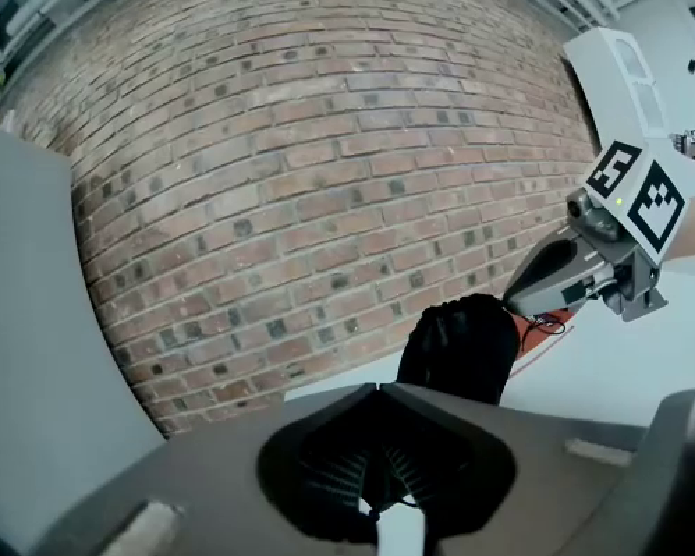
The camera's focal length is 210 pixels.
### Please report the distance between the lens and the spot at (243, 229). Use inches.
It's roughly 17.1 in from the lens.

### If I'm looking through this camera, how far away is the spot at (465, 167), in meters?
The spot at (465, 167) sits about 0.494 m away.

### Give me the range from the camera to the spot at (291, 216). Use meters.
Maybe 0.449 m.

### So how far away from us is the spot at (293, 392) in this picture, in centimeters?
The camera is 49.1 cm from the spot at (293, 392).

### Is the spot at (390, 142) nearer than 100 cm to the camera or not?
Yes

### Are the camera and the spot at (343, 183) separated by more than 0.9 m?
No

